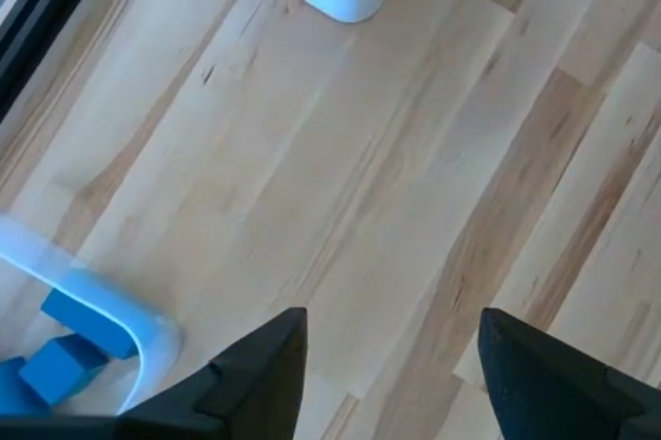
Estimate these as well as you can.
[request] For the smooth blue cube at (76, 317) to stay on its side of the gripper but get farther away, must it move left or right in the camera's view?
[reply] left
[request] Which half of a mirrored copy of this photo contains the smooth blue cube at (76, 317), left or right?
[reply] right
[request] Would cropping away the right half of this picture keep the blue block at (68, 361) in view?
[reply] yes
